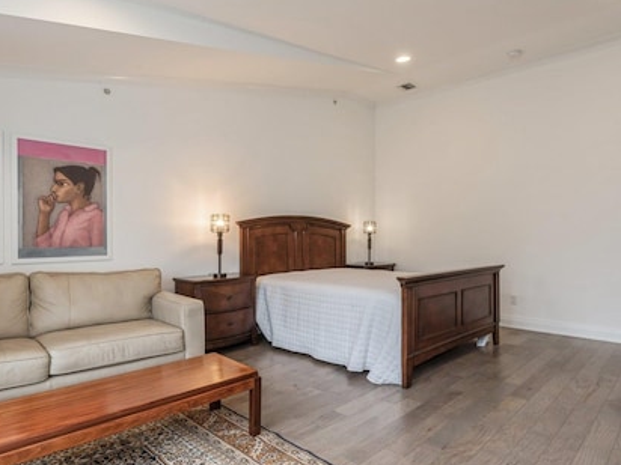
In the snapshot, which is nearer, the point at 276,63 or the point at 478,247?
the point at 276,63

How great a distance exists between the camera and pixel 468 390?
2.90m

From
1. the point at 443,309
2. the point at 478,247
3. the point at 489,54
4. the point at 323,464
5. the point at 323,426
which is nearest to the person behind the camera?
the point at 323,464

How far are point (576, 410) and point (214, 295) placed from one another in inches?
119

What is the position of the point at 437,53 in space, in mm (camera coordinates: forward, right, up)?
(4185, 1314, 1831)

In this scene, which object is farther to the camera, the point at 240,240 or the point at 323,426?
the point at 240,240

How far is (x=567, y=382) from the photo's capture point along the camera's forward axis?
298 cm

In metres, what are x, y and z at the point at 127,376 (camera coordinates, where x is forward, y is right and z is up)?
(2.35, -1.02, -0.81)

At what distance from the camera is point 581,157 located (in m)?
4.26

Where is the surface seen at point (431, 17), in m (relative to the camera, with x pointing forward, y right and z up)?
(3.43, 1.02, 1.80)

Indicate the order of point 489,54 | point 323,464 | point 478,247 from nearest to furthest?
point 323,464 → point 489,54 → point 478,247

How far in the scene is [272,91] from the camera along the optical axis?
197 inches

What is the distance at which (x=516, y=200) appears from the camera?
4.74 metres

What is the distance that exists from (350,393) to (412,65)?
3.51 m

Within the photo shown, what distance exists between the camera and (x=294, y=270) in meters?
5.06

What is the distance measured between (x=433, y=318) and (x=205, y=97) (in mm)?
3275

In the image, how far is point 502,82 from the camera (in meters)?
4.83

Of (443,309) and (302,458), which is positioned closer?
(302,458)

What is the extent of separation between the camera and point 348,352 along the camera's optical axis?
3369 millimetres

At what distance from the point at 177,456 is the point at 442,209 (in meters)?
4.37

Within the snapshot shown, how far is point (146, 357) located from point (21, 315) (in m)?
0.91

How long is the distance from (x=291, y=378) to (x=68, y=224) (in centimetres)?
231

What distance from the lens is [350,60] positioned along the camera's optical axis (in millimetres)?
4361
